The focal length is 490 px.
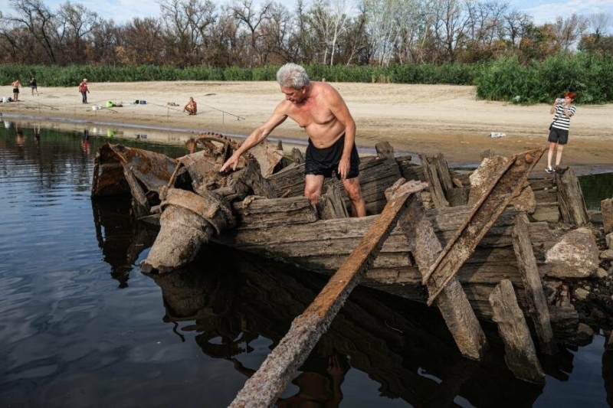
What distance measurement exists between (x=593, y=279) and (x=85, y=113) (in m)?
32.3

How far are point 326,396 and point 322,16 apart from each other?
61948 mm

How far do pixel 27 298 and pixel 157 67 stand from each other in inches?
1645

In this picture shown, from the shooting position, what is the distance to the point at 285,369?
2.37 meters

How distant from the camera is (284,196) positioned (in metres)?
7.42

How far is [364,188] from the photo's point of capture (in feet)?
23.6

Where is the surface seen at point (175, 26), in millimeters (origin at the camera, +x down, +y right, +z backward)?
(-23017, -16916, -63719)

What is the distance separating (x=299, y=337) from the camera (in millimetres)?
2592

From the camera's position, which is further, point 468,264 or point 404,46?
point 404,46

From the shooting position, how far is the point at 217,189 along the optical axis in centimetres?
633

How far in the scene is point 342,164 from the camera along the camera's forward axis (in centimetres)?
552

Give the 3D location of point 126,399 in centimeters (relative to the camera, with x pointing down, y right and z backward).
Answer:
(150, -138, -378)

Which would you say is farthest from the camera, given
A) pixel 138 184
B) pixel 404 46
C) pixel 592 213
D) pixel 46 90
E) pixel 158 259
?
pixel 404 46

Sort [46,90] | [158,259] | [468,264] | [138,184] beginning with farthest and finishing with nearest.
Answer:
[46,90] > [138,184] > [158,259] > [468,264]

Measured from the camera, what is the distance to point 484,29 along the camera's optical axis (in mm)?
58375

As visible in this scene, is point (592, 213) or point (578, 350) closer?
point (578, 350)

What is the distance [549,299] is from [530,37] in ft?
184

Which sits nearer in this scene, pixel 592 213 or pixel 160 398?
pixel 160 398

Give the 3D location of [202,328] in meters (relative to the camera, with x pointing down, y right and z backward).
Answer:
(1.26, -1.05, -4.98)

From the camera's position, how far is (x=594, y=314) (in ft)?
16.5

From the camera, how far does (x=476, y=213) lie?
3902 millimetres

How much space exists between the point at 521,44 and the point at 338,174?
5234cm

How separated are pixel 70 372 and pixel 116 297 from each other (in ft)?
5.16
